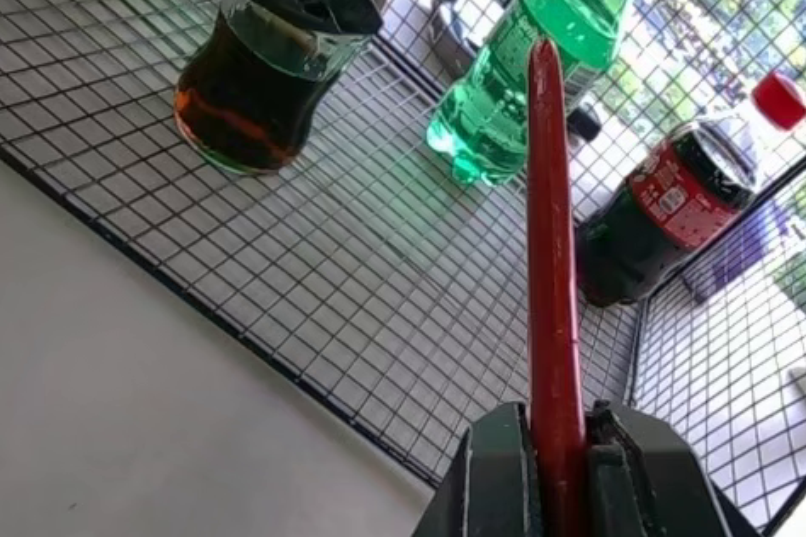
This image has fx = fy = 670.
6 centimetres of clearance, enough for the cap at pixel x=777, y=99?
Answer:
Yep
